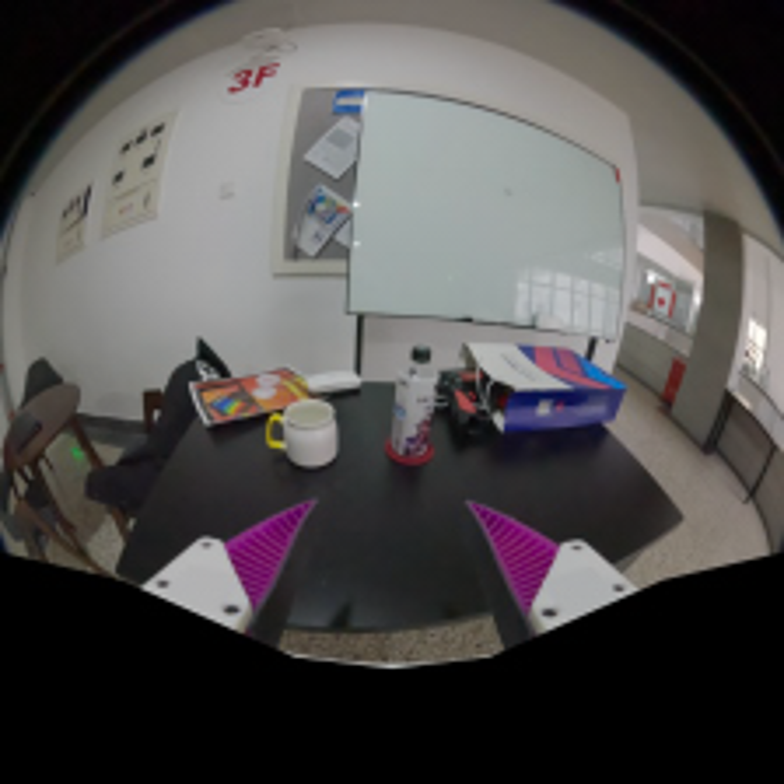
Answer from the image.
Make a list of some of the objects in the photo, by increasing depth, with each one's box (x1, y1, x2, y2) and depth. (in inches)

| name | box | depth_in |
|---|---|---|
| white plastic object | [144, 539, 252, 630] | 2.7 |
| white plastic object | [528, 539, 637, 634] | 2.7 |
| white mug | [266, 399, 340, 469] | 17.8 |
| bottle | [392, 346, 438, 458] | 18.1 |
| blue cardboard box | [462, 343, 626, 434] | 23.3 |
| black red device | [438, 368, 494, 434] | 23.5 |
| colorful magazine | [189, 368, 312, 427] | 24.5 |
| white plastic object | [304, 371, 360, 392] | 27.9 |
| whiteboard | [346, 91, 623, 340] | 35.3 |

